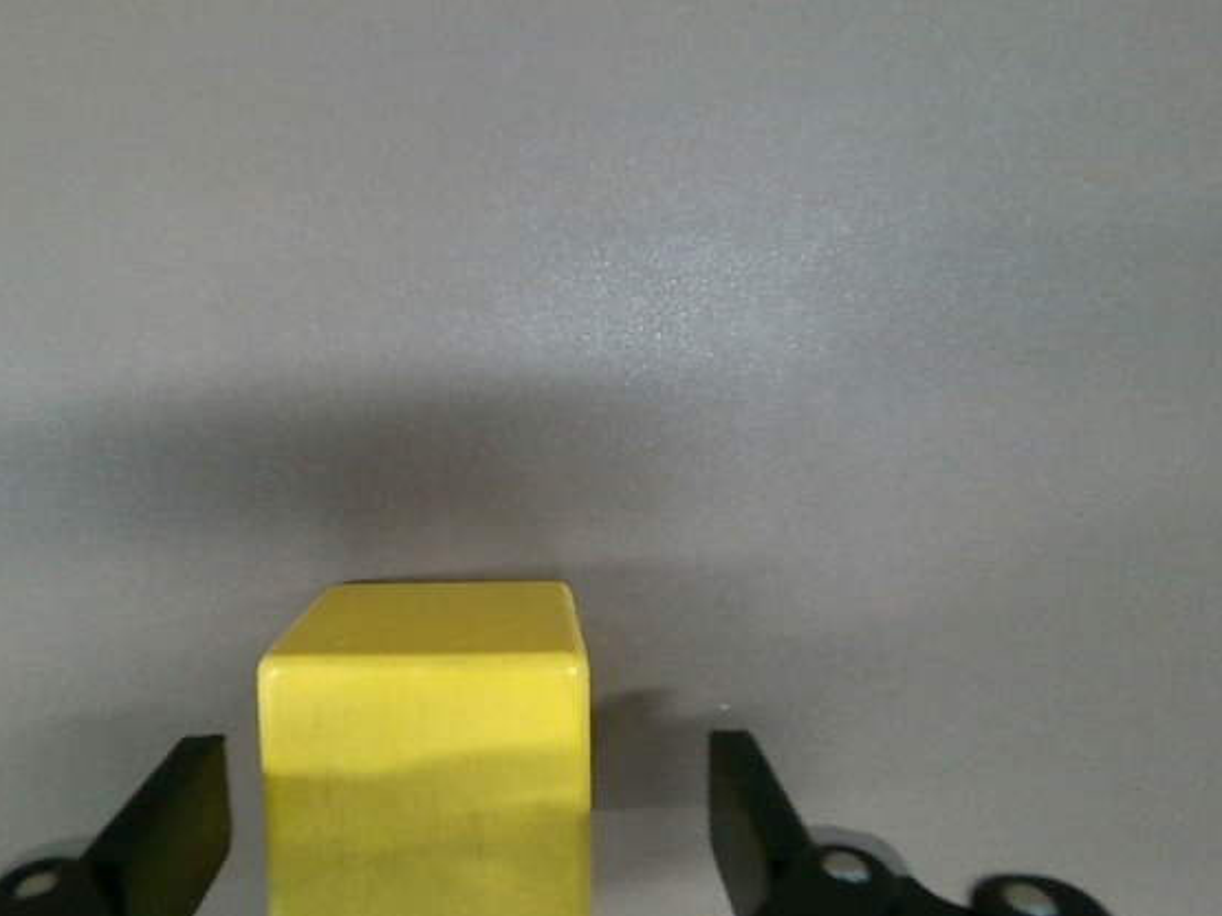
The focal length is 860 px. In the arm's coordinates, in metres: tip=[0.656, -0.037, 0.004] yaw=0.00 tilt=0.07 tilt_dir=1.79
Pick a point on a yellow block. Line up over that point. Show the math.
Yellow block: at (430, 771)
Where the gripper would land: (469, 751)
Offset right in the image: about -0.003 m
Offset up in the image: about 0.011 m (measured parallel to the ground, though from here the point appears below the landing spot)
Image right, in the arm's axes = (cos(yaw), sin(yaw)) = (cos(0.00), sin(0.00)) = (1.000, 0.000)
Image up, in the arm's axes = (-sin(yaw), cos(yaw)) = (0.000, 1.000)
Move = offset right * image right + offset up * image up = -0.003 * (1.000, 0.000) + 0.011 * (0.000, 1.000) = (-0.003, 0.011) m
Target = tip + move = (0.656, -0.037) + (-0.003, 0.011) = (0.653, -0.026) m
Distance to move = sqrt((-0.003)^2 + 0.011^2) = 0.011 m
Already lined up (within 0.02 m)? 0.011 < 0.02, so yes
